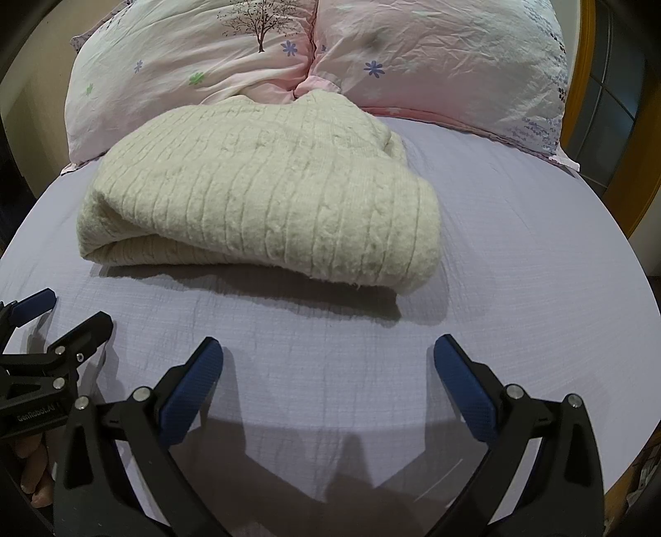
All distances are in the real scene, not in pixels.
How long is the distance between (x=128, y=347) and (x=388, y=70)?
1.199 feet

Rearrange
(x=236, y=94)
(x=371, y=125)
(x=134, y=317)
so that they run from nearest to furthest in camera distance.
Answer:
(x=134, y=317) → (x=371, y=125) → (x=236, y=94)

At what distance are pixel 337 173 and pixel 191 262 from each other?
3.65 inches

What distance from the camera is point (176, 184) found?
96 millimetres

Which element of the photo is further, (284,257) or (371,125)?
(371,125)

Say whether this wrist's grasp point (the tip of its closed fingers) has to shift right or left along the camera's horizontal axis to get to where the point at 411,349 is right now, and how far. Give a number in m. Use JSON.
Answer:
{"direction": "right", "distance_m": 0.037}

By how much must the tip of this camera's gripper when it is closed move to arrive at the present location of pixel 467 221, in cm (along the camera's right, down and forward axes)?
(9.9, -7.5, 2.9)

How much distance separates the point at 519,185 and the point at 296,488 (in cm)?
31.8

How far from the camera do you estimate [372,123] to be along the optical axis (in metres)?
0.154

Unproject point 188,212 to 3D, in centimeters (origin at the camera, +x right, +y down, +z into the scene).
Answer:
(-5.8, -2.6, 9.3)

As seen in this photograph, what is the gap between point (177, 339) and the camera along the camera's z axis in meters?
0.106

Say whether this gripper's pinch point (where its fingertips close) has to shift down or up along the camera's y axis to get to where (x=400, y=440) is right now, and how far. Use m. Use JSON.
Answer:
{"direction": "down", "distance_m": 0.030}

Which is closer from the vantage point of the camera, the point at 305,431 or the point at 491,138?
the point at 305,431

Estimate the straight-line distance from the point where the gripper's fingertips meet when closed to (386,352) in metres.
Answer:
0.035

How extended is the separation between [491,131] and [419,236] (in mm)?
337

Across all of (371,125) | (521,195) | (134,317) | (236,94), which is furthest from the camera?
(236,94)

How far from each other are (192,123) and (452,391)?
0.214 metres

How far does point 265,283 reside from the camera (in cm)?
12.8

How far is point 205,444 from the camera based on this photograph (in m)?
0.079

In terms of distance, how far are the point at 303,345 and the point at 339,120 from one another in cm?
14.0

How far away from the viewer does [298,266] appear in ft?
0.323

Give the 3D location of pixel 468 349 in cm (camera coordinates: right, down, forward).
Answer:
(6.7, 3.5, 10.3)

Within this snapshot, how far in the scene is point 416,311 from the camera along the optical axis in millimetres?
116

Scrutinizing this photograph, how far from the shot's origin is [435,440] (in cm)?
8.1

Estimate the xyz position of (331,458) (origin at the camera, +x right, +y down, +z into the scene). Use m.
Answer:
(0.002, 0.070, 0.079)

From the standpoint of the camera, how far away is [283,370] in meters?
0.100

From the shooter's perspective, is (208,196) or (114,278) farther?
(114,278)
